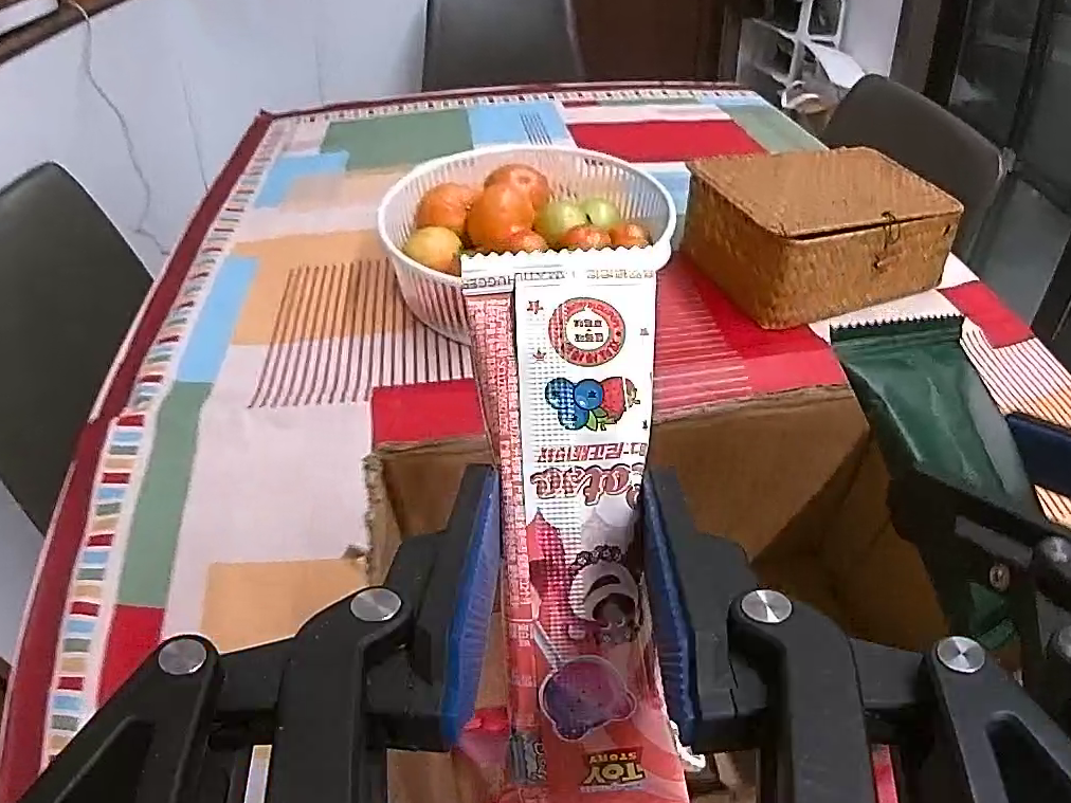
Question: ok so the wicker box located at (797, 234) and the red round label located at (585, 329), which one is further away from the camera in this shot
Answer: The wicker box.

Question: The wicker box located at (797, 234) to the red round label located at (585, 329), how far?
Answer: Straight line: 40.8 cm.

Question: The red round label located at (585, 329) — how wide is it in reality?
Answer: I'd put it at 1.3 cm.

